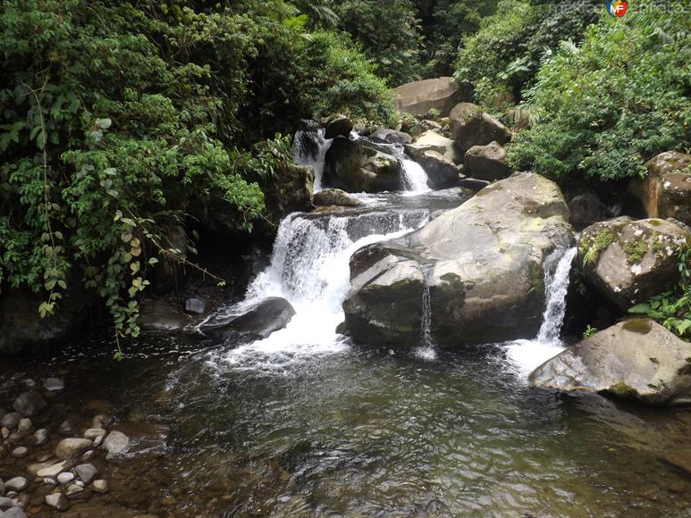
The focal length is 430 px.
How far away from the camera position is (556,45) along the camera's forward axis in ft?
47.4

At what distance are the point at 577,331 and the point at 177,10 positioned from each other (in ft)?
27.5

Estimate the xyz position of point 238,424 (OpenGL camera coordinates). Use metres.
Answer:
(-1.28, -1.98, -5.06)

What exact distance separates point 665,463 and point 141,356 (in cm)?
680

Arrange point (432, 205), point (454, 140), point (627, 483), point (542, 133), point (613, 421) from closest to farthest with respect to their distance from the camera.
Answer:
point (627, 483) < point (613, 421) < point (542, 133) < point (432, 205) < point (454, 140)

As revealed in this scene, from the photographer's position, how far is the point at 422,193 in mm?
13362

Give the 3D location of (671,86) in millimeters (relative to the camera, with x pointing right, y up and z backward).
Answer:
(5955, 3156, -7859)

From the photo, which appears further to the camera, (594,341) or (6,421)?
(594,341)

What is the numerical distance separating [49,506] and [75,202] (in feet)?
9.66

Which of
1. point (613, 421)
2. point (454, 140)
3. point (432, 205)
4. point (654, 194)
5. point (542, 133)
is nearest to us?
point (613, 421)

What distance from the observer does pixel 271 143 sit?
320 inches

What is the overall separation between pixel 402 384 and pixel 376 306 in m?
1.47

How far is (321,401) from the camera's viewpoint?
5532 millimetres

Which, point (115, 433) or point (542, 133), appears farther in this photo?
point (542, 133)

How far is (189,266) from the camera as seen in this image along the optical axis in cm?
882

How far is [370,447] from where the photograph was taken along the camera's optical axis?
4.66m

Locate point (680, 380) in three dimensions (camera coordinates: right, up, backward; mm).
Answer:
(4074, -1485, -5203)

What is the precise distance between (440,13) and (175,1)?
2195cm

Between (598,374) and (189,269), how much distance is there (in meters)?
7.46

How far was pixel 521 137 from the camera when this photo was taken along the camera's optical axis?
10246mm

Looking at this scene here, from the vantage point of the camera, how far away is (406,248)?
8.01 meters

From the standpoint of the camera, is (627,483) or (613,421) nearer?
(627,483)

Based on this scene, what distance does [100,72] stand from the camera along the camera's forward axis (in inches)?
195
